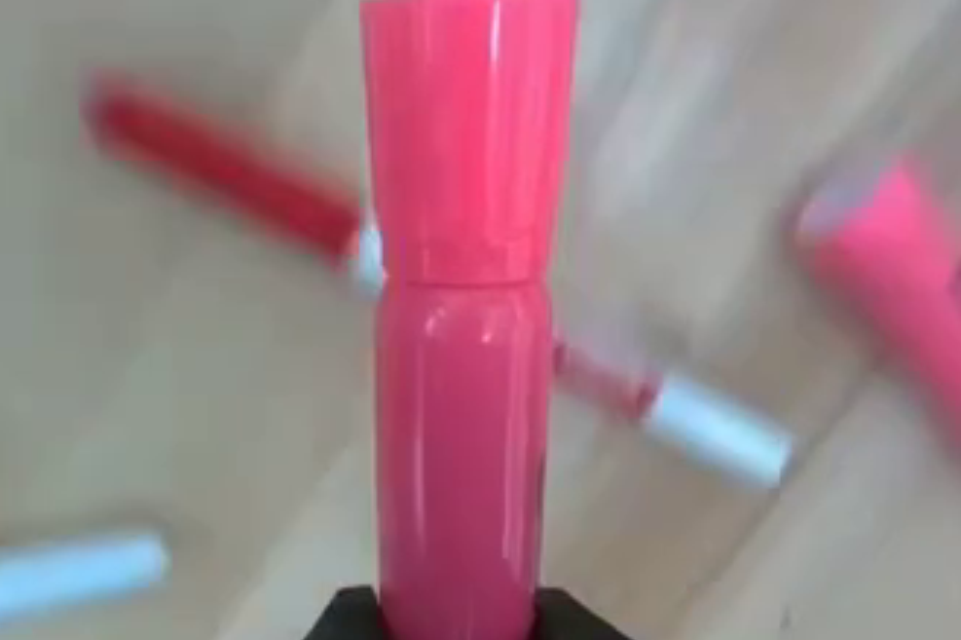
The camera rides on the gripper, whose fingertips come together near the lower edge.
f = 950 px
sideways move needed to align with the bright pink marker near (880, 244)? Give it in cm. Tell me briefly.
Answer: About 7.5 cm to the right.
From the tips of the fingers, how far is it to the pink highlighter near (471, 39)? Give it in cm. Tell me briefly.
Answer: 6.2 cm away.
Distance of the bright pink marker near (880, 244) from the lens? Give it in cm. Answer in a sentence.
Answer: Its depth is about 15.5 cm.
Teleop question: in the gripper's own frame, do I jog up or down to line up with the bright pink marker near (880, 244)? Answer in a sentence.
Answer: The gripper should go up.
